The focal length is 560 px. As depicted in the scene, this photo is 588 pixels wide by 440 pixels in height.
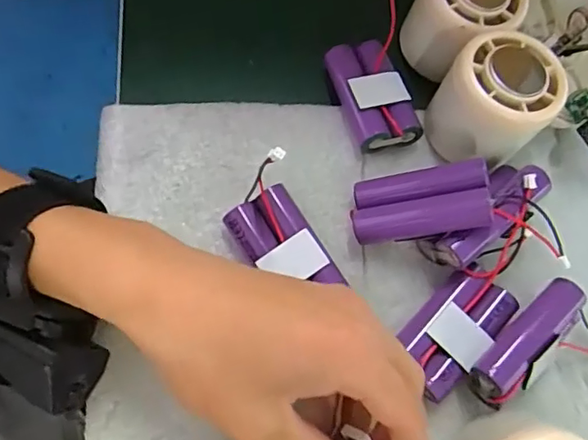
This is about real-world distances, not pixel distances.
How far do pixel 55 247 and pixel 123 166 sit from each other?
9.4 cm

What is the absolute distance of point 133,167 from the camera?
0.976 feet

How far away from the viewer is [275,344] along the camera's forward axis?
0.195 meters

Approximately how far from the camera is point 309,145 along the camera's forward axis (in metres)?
0.308

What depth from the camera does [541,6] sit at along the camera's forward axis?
33.9 centimetres

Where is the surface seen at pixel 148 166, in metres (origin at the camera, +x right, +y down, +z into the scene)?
(-0.077, -0.029, 0.298)

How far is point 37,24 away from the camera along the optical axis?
112.3cm

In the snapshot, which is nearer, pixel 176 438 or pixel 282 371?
pixel 282 371

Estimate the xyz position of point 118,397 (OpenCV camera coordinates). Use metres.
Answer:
(-0.082, 0.083, 0.261)

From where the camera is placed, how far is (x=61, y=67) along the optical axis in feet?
3.637

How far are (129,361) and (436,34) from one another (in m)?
0.233

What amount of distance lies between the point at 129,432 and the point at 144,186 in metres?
0.121

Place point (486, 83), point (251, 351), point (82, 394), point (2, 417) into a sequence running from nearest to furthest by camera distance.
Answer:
point (251, 351)
point (82, 394)
point (486, 83)
point (2, 417)

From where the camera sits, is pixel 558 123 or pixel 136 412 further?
pixel 558 123

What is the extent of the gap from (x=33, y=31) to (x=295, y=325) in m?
1.144

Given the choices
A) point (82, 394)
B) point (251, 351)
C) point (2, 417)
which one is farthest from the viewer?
point (2, 417)

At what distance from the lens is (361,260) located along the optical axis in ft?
0.954

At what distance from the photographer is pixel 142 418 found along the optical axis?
25.9 cm

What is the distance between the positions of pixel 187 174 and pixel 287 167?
54 millimetres

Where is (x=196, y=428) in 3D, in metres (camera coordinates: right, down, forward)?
(-0.045, 0.097, 0.260)

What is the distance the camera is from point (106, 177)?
0.295m

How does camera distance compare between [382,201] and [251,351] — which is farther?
[382,201]

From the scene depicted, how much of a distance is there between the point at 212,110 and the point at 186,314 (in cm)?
14.6
